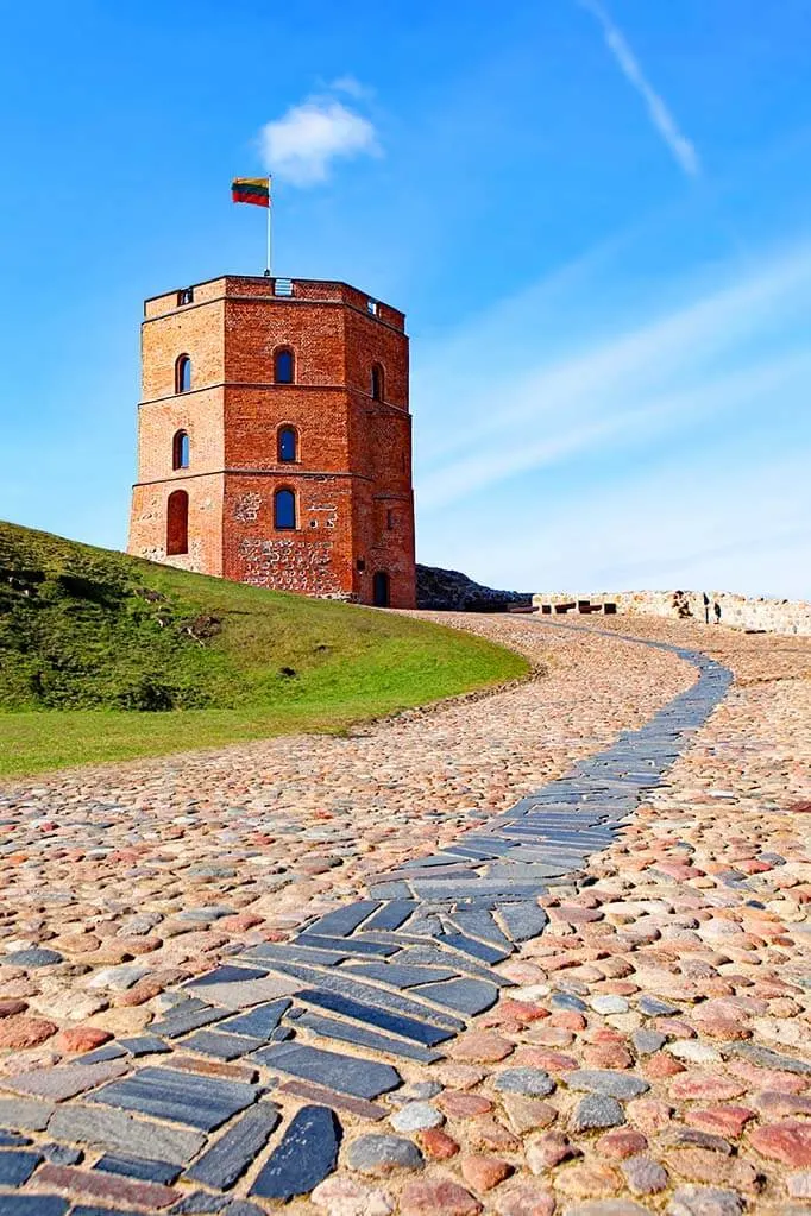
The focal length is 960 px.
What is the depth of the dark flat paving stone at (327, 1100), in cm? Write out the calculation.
Opposite edges: (279, 1084), (385, 1115)
Physical span ≈ 28.3 cm
Apparent span = √((385 − 279)² + (1115 − 1084)²) = 110 px
Depth = focal length × physical span / apparent span = 960 × 28.3 / 110 = 247.0 cm
